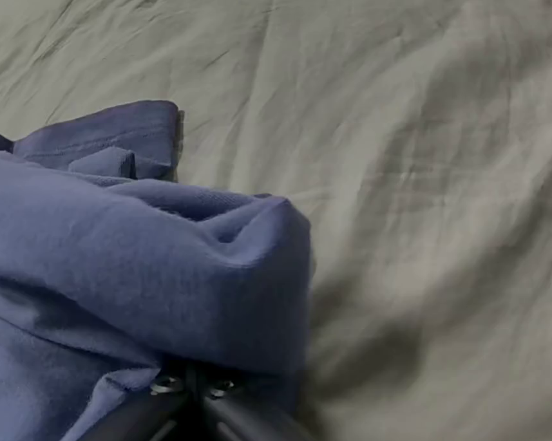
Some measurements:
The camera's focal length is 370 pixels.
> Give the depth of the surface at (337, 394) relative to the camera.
Approximately 10.0 centimetres.
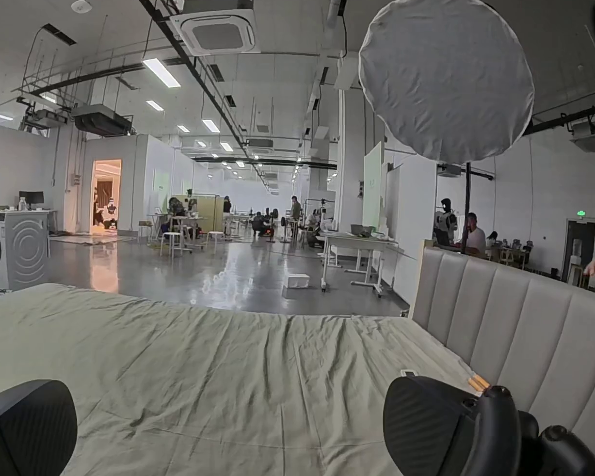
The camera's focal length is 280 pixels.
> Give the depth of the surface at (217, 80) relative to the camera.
Approximately 726.7 centimetres.
